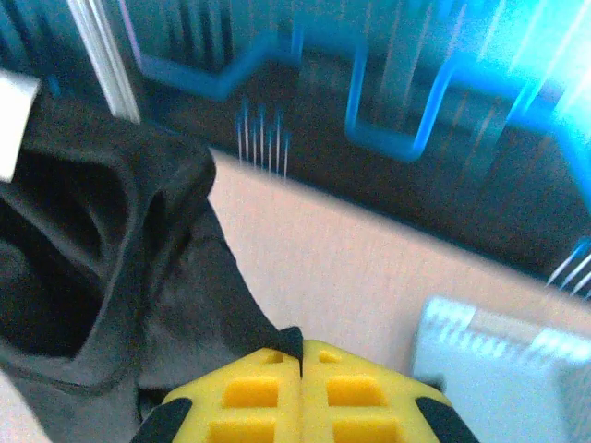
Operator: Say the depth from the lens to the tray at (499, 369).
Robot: 19.0in
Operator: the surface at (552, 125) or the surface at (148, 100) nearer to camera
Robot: The surface at (552, 125)
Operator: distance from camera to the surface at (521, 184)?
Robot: 20.0in
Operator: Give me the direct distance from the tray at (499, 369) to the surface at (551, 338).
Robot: 3.3in
